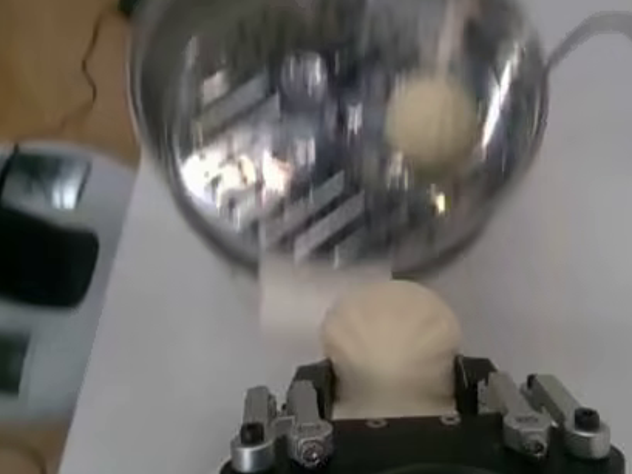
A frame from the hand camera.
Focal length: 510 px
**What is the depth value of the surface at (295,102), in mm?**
431 millimetres

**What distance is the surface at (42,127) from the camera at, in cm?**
147.5 centimetres

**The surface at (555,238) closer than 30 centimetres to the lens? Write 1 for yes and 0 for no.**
0

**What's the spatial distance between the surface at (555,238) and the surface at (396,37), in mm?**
294 millimetres

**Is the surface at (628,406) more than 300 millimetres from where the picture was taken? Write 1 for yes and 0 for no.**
1

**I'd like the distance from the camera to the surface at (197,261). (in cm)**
54.2 centimetres

